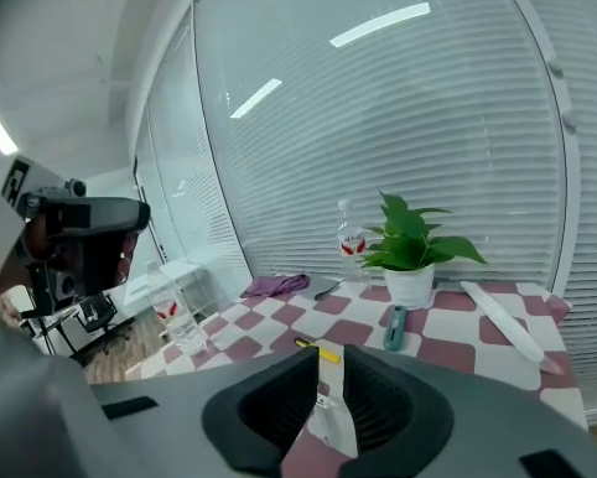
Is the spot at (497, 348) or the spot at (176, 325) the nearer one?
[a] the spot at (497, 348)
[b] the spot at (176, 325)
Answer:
a
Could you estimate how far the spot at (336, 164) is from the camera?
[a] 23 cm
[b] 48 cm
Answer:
b
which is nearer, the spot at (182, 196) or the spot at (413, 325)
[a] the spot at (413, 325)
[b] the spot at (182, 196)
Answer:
a
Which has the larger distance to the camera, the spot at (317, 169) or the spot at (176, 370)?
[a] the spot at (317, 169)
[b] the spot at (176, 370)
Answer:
a
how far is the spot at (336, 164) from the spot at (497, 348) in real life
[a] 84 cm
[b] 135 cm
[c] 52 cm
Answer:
c
